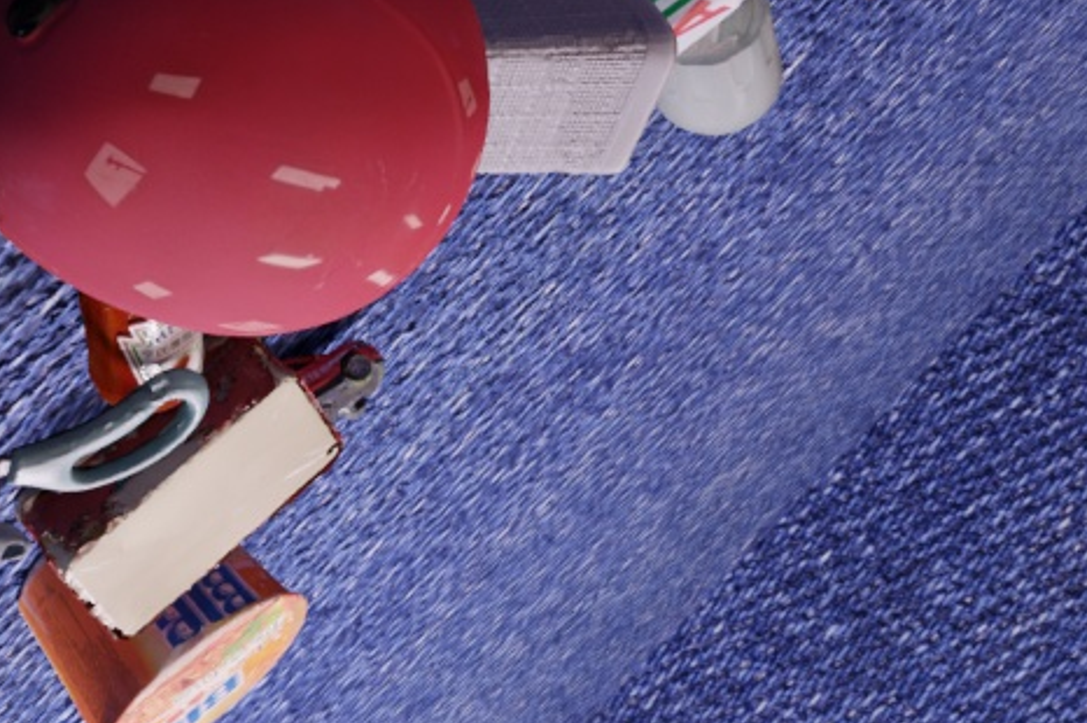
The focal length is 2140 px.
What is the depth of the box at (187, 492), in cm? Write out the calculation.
Edge pixels: (63, 579), (299, 380)
Actual size: about 17.0 cm
Size in the image = sqrt((299 - 63)^2 + (579 - 380)^2) = 309 px
Distance from the camera = focal length * actual size / size in the image = 2140 * 17.0 / 309 = 117.7 cm
